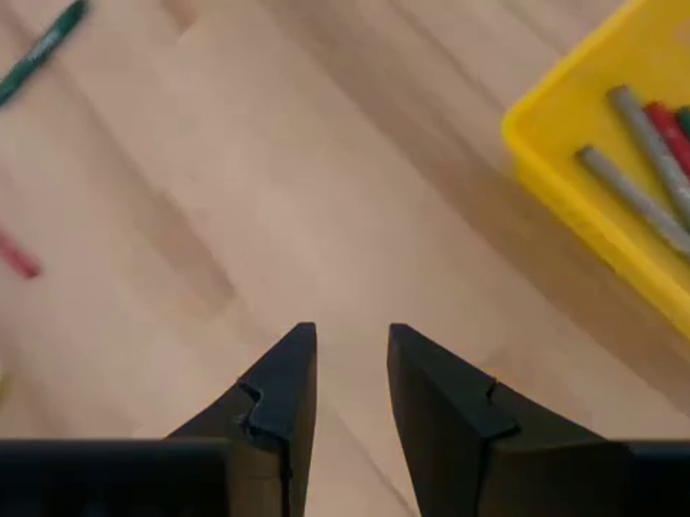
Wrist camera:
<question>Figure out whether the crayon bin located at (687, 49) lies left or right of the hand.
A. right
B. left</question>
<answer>A</answer>
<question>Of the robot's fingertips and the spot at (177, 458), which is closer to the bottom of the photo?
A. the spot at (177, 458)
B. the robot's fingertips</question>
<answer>A</answer>
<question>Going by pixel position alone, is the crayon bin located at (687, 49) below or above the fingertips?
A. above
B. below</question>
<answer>A</answer>
